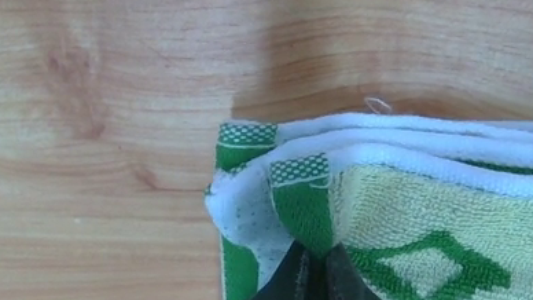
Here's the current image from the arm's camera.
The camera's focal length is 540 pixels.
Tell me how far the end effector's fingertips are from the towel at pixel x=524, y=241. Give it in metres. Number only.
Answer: 0.055
